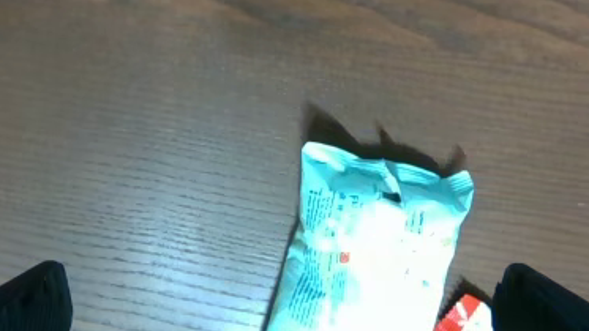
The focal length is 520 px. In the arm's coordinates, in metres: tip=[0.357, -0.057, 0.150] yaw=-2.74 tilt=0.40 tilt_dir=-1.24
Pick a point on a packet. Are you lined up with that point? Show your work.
Packet: at (381, 210)
Going straight down, the gripper lands at: (265, 161)
Gap right in the picture ≈ 0.051 m
Gap up in the picture ≈ -0.017 m
Picture right, in the arm's axes = (cos(yaw), sin(yaw)) = (cos(-2.74), sin(-2.74)) = (-0.920, -0.391)
Picture up, in the arm's axes = (-sin(yaw), cos(yaw)) = (0.391, -0.920)
Move = gap right × picture right + gap up × picture up = 0.051 × (-0.920, -0.391) + (-0.017) × (0.391, -0.920) = (-0.054, -0.004) m
New position = tip + move = (0.357, -0.057) + (-0.054, -0.004) = (0.303, -0.061) m
Length of the move = √((-0.054)² + (-0.004)²) = 0.054 m
Lined up (within 0.02 m)? 0.054 ≥ 0.02, so no
